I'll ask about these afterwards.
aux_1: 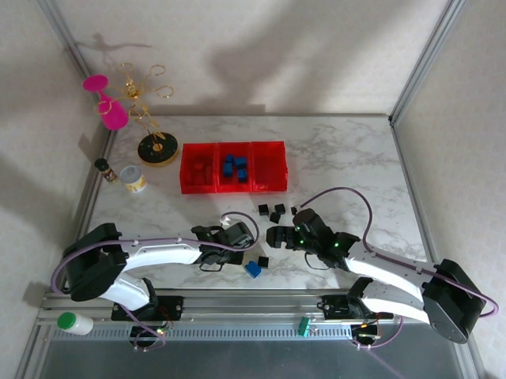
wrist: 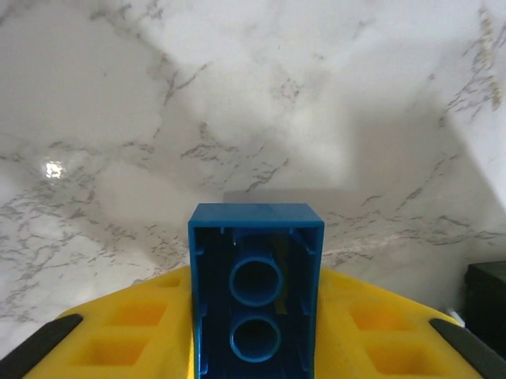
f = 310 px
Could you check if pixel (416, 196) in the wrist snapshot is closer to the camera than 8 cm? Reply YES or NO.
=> NO
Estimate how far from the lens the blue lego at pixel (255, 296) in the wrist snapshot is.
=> 7.5 cm
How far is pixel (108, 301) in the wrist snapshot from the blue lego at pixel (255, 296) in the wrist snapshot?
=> 3.4 cm
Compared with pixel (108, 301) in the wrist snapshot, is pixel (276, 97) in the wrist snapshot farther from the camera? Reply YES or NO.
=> YES
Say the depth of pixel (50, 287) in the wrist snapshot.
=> 10.1 cm
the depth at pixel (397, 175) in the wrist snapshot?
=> 10.9 cm
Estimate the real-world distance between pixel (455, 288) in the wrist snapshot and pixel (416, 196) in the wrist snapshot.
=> 4.1 cm
